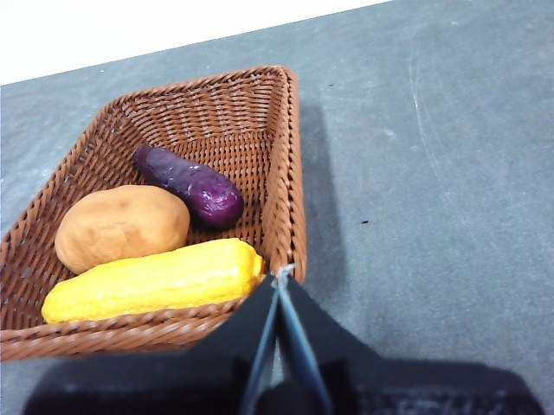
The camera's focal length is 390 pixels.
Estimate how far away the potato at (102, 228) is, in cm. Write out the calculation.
True size: about 8.4 cm
Edges: (55, 241), (186, 207)
Size in pixels = sqrt((186 - 55)^2 + (241 - 207)^2) = 135 px
Distance = focal length * true size / size in pixels = 390 * 8.4 / 135 = 24.3 cm
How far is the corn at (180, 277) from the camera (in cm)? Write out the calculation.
True size: about 12.9 cm
Edges: (42, 307), (261, 261)
Size in pixels = sqrt((261 - 42)^2 + (307 - 261)^2) = 224 px
Distance = focal length * true size / size in pixels = 390 * 12.9 / 224 = 22.5 cm
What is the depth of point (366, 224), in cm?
29.0
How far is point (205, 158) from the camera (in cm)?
38.3
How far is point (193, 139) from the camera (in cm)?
40.9
